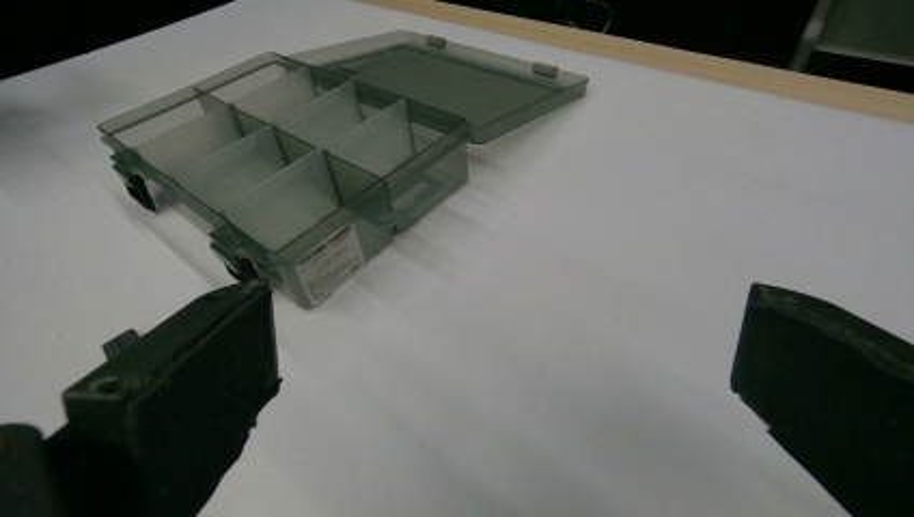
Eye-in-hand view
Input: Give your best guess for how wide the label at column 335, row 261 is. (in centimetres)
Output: 3.2 centimetres
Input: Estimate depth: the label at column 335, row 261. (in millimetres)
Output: 224 millimetres
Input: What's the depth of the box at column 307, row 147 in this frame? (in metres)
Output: 0.261 metres
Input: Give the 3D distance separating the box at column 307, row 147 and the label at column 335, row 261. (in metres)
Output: 0.078 metres
